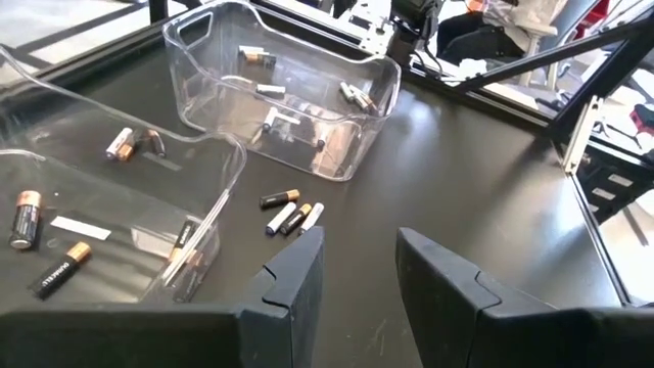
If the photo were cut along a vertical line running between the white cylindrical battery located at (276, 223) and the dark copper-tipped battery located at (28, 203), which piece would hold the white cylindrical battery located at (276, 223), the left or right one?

Right.

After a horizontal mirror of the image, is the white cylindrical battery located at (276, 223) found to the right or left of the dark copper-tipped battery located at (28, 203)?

Left.

